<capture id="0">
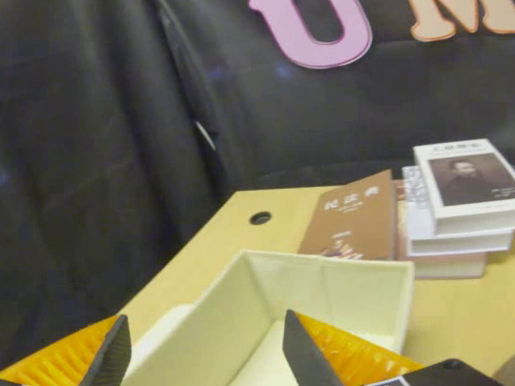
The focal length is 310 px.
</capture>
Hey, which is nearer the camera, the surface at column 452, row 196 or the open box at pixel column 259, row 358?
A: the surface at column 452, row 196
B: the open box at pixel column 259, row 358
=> B
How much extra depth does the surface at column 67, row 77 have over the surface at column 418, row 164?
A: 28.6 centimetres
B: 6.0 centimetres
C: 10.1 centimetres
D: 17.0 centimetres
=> C
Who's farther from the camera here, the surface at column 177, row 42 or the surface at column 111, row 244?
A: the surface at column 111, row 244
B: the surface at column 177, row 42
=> B
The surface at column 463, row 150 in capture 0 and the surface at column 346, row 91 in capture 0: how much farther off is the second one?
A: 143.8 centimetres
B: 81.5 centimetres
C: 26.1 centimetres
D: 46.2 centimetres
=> C
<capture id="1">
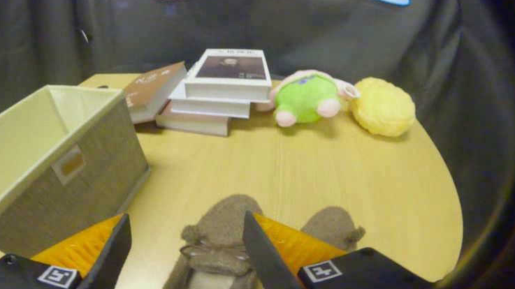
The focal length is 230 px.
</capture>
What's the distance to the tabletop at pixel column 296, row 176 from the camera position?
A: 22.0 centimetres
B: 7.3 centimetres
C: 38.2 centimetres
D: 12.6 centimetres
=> C
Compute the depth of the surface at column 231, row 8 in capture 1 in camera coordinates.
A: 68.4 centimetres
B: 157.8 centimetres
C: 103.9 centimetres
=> A
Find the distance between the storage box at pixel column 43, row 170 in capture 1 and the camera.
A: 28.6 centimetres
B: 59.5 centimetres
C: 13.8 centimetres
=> C
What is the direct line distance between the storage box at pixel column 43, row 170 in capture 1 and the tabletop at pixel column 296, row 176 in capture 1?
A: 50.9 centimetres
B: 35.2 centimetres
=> B
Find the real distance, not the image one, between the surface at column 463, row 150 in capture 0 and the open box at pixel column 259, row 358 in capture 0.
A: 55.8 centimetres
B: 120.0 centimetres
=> A
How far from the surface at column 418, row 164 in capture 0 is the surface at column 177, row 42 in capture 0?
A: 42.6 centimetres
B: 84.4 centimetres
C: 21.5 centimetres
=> B
